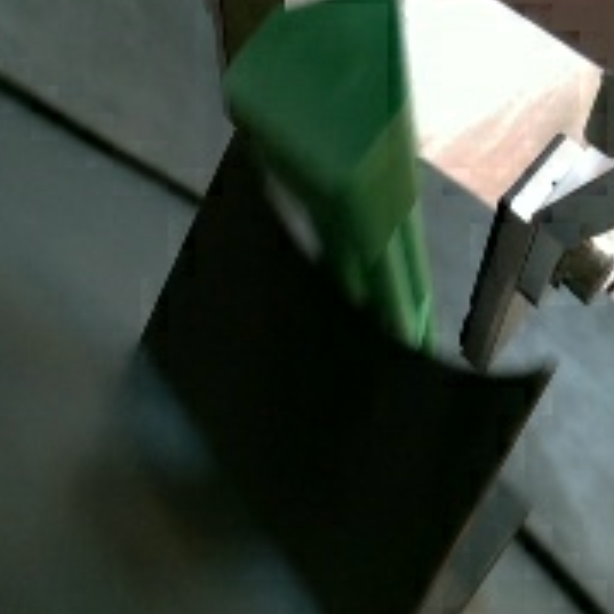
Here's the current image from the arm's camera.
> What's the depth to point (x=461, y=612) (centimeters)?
19 cm
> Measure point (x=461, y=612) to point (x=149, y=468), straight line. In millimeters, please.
121 mm
